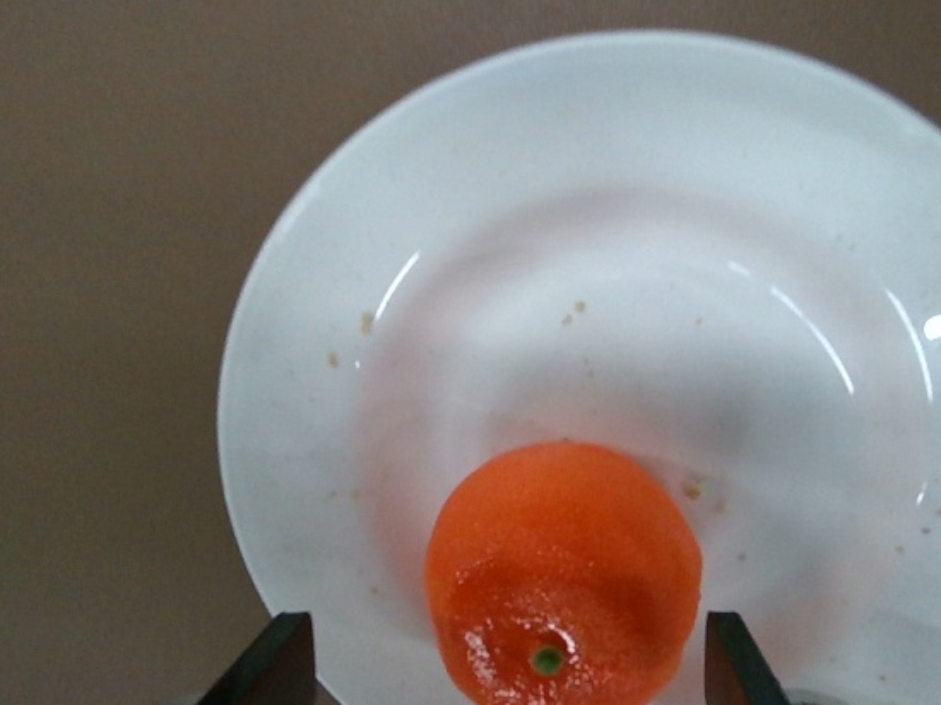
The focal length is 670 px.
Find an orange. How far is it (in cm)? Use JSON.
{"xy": [565, 563], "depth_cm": 15.0}
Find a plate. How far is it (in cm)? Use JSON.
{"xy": [693, 252], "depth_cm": 17.9}
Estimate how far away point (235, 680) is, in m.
0.12
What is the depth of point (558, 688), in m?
0.15
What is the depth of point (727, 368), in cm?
18.9
